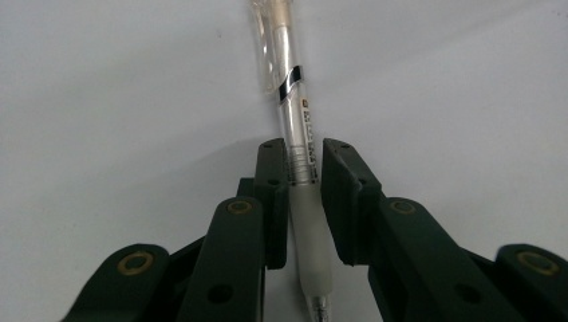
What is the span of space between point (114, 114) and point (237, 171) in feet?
0.174

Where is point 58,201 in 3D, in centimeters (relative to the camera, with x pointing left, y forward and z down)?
(8.7, 11.1, 1.6)

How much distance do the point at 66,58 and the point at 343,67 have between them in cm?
11.0

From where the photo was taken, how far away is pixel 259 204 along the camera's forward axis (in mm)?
71

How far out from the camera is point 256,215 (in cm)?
6.8

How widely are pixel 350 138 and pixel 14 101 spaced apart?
0.132 meters

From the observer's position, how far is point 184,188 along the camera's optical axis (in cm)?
11.3

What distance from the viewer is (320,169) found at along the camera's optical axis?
101 mm

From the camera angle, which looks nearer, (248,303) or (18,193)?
(248,303)

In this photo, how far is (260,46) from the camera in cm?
11.6

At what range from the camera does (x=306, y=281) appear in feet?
0.306

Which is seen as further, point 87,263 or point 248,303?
point 87,263

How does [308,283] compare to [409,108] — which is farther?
[409,108]

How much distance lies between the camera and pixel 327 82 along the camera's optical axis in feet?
0.381

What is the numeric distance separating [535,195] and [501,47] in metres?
0.062

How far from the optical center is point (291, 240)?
0.328 ft

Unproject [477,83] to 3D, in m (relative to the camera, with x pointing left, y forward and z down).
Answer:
(-0.079, 0.118, -0.032)
